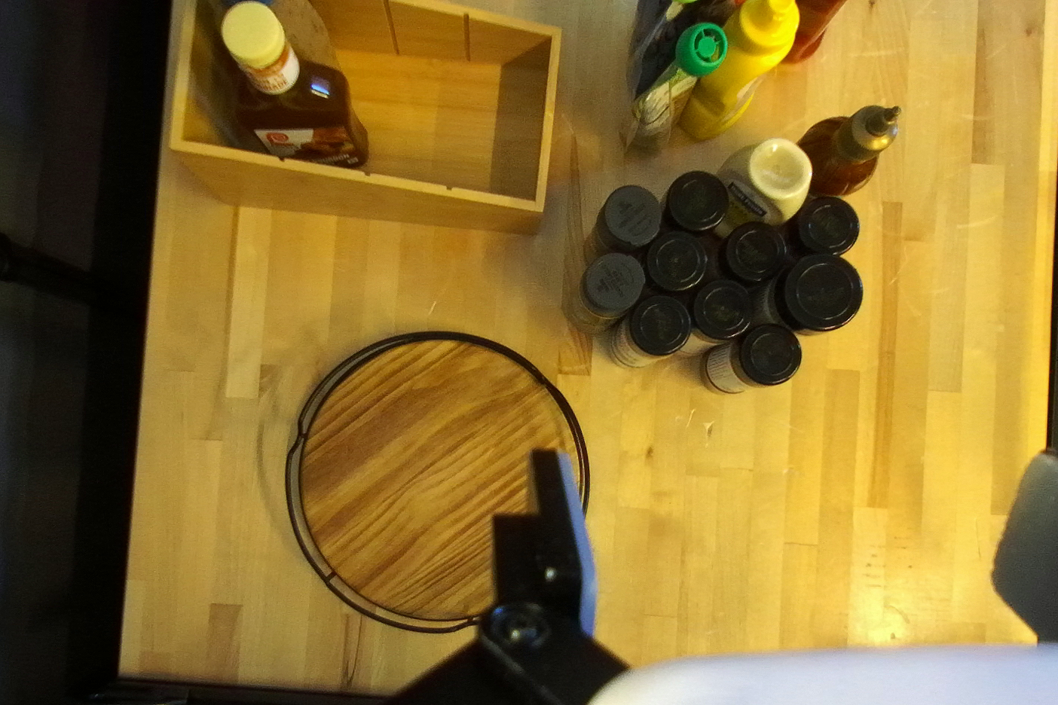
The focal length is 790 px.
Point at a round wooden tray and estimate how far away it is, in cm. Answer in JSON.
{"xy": [431, 413], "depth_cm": 64.8}
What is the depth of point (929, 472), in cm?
66.6
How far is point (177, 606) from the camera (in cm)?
67.3
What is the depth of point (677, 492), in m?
0.668
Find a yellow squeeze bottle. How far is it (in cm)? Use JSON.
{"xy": [717, 97], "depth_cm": 60.3}
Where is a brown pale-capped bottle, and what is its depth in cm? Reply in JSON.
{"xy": [842, 142], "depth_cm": 53.6}
